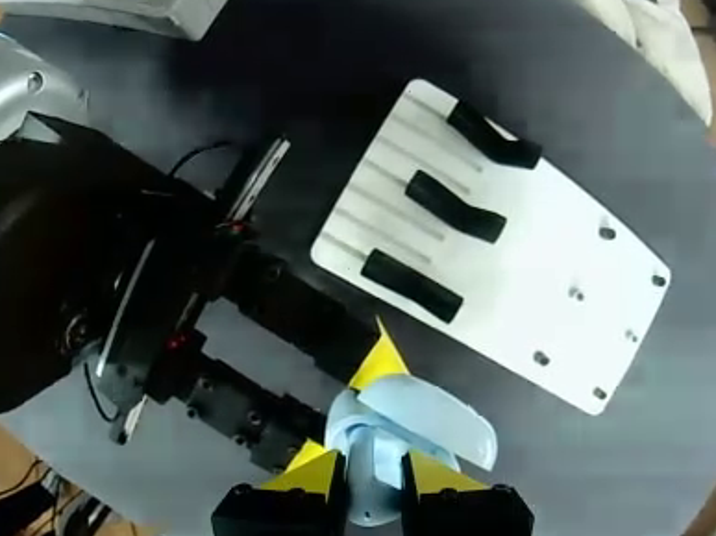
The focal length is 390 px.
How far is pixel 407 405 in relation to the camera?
106 mm

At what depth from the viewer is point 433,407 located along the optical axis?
0.350 ft

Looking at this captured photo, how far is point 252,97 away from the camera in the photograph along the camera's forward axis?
0.273 meters

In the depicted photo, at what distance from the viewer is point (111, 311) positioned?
0.110 meters

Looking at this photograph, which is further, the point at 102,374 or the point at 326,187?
the point at 326,187

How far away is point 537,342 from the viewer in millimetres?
289

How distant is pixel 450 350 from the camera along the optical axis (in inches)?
11.52

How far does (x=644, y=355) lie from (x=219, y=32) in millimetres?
484

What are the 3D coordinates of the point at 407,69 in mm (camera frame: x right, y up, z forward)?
(36, 156, 275)

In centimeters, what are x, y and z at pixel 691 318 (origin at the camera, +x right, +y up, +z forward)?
(35.0, -4.2, 30.1)

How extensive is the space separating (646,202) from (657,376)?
17.9cm

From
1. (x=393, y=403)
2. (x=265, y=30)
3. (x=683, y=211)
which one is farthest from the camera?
(x=683, y=211)

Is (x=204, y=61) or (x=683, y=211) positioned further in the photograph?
(x=683, y=211)

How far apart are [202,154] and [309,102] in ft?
0.292

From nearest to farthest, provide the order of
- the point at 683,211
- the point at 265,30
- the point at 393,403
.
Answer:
the point at 393,403 < the point at 265,30 < the point at 683,211

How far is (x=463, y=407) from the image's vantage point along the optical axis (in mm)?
107

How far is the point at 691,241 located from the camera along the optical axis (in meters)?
0.294

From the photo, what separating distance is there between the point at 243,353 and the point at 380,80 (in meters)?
0.234

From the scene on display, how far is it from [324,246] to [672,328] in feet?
1.145

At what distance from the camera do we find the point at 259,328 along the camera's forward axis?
0.942ft

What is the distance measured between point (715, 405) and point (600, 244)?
310 mm

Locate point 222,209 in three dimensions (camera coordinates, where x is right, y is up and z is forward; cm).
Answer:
(-4.3, 1.9, 11.9)
